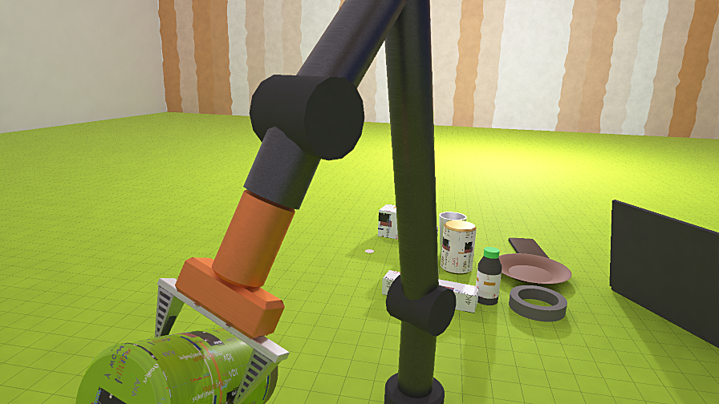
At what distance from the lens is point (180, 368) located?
1.024 ft

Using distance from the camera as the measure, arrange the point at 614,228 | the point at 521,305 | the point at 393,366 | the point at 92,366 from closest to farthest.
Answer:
the point at 92,366
the point at 393,366
the point at 521,305
the point at 614,228

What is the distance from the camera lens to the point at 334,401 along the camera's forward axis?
25.34 inches

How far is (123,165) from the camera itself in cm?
211.2

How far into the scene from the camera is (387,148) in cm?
281.3

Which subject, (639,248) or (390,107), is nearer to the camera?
(390,107)

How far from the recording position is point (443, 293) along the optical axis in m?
0.561

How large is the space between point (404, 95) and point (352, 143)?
13.7 cm

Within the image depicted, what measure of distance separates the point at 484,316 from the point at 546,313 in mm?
113

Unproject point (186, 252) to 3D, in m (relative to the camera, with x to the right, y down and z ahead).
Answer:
(-0.427, 0.126, 1.141)

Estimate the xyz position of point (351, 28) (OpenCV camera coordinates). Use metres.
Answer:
(-0.007, -0.138, 0.369)

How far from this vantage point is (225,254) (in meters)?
0.345

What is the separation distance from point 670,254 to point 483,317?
1.171ft

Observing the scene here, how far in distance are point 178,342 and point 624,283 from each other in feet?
3.072

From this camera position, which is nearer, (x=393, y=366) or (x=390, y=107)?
(x=390, y=107)

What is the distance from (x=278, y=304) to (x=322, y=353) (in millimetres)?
434

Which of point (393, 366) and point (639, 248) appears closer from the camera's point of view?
point (393, 366)

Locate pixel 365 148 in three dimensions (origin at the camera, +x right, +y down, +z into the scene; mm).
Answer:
(36, -322, 2788)

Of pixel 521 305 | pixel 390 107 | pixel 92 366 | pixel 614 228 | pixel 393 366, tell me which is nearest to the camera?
pixel 92 366

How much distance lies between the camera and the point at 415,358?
0.587 m

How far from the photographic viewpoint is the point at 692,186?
2.047 metres

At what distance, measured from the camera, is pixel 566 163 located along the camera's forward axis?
2516 millimetres

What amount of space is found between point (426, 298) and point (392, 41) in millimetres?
297
